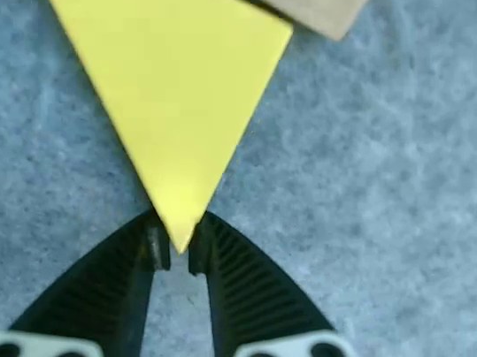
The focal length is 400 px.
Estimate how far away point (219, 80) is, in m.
0.095
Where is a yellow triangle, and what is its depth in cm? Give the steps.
Location: (179, 56)
Opposite edges: (98, 92), (260, 10)
Size in the image = √((260 − 98)² + (92 − 10)²) = 182 px
True size ≈ 4.2 cm
Depth = focal length × true size / size in the image = 400 × 4.2 / 182 = 9.2 cm
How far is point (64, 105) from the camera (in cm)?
10.8
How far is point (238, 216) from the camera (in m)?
0.121
